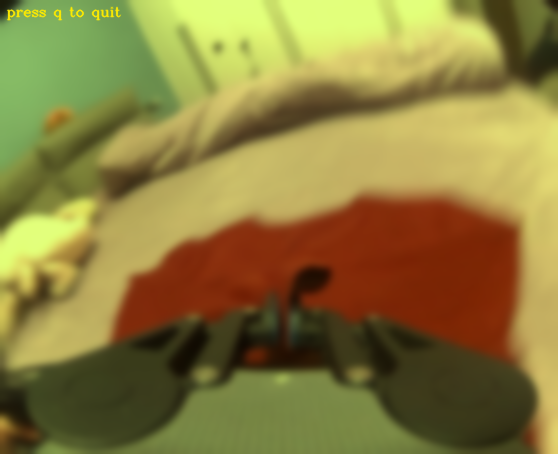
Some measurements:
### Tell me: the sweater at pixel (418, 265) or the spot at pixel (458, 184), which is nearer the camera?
The sweater at pixel (418, 265).

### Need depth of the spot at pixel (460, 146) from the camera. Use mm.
~340 mm.

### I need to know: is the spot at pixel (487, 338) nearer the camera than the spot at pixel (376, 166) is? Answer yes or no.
Yes.

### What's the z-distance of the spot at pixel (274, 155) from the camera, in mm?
~604 mm.

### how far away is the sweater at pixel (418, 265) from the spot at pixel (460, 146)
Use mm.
~273 mm.

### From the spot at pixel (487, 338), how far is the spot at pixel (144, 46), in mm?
~2815 mm.

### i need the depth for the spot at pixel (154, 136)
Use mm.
~894 mm.

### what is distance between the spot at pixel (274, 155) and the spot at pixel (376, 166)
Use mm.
~282 mm.

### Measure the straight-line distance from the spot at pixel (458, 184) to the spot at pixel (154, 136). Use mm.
~1018 mm.

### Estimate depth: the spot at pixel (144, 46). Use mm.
~1687 mm.

